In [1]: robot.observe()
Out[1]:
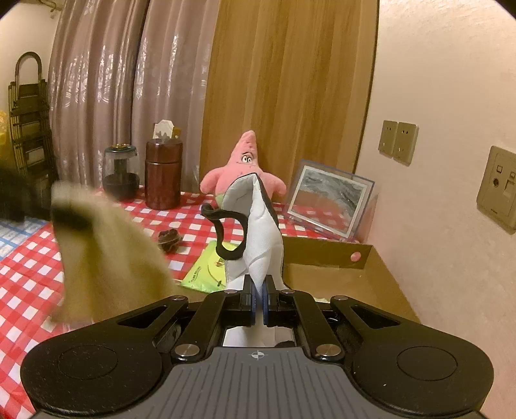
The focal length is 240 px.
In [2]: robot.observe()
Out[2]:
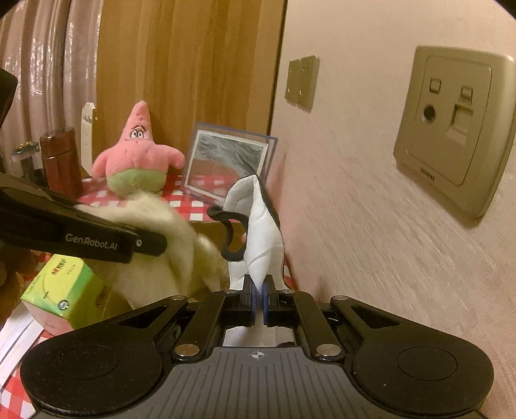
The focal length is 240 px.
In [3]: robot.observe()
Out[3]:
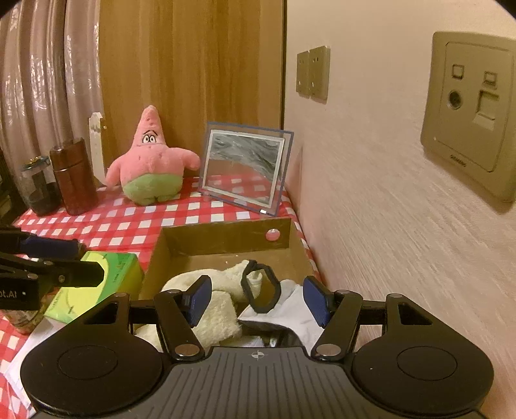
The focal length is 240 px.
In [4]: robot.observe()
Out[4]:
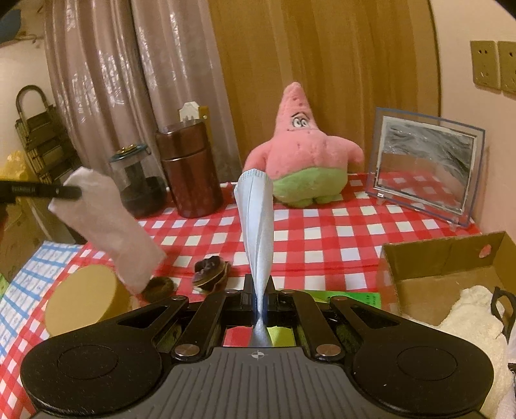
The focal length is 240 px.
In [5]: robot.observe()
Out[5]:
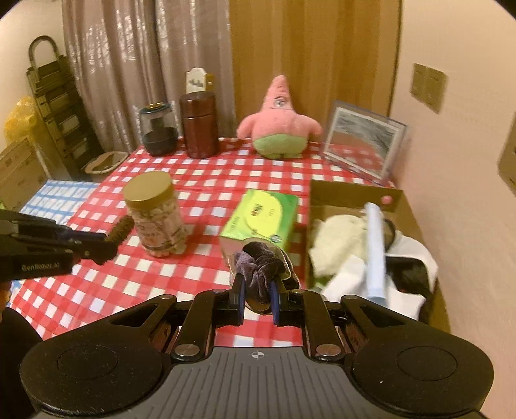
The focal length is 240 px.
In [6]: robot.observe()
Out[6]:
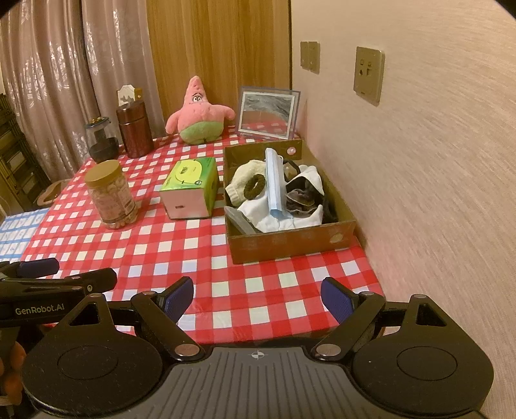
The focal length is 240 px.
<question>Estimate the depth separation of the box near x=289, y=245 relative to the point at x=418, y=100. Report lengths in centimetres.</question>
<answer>approximately 18 centimetres</answer>
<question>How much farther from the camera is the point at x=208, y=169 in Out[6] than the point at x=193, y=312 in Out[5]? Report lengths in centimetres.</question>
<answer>42 centimetres</answer>
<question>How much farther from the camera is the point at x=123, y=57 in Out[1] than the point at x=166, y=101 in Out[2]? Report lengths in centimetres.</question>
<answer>67 centimetres</answer>
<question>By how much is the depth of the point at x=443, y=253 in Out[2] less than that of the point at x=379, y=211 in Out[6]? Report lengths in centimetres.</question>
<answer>25 centimetres</answer>
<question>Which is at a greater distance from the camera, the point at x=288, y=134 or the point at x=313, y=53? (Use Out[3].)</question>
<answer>the point at x=288, y=134</answer>
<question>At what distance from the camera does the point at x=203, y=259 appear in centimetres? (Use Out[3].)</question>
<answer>approximately 40 centimetres</answer>
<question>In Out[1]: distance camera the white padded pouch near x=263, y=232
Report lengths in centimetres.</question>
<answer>approximately 15 centimetres</answer>
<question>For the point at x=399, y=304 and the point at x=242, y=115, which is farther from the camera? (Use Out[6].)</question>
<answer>the point at x=242, y=115</answer>
